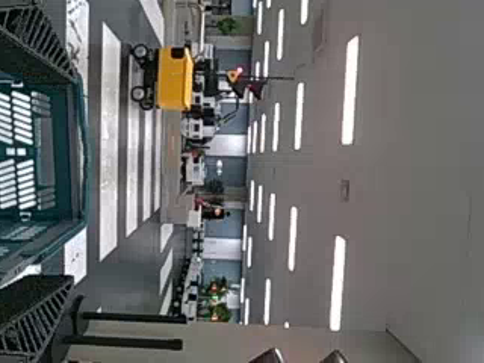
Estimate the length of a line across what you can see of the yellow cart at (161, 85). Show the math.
Actual size ~ 69.0 cm
Edges: (161, 107), (163, 49)
Apparent size = sqrt((163 - 161)**2 + (107 - 49)**2) = 58 px
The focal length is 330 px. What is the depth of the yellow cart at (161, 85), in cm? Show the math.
Depth = focal length * actual size / apparent size = 330 * 69.0 / 58 = 392.6 cm
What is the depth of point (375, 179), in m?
3.28
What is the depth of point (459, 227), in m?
2.14
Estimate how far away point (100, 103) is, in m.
3.02
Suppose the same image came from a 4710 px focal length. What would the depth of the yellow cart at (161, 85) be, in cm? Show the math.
Depth = focal length * actual size / apparent size = 4710 * 69.0 / 58 = 5603.3 cm
